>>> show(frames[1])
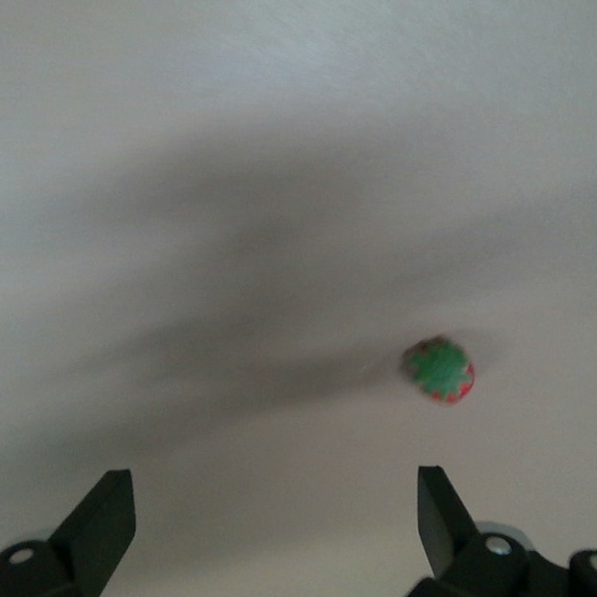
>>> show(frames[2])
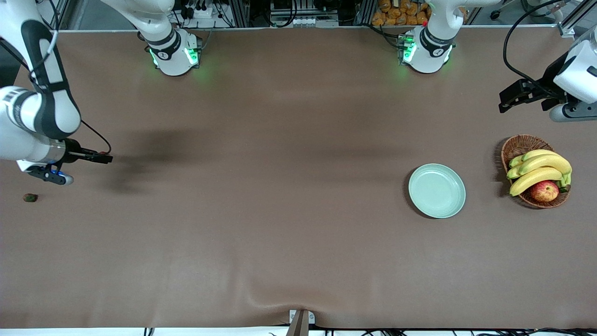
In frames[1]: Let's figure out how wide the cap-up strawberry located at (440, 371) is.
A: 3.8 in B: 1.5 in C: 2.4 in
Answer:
B
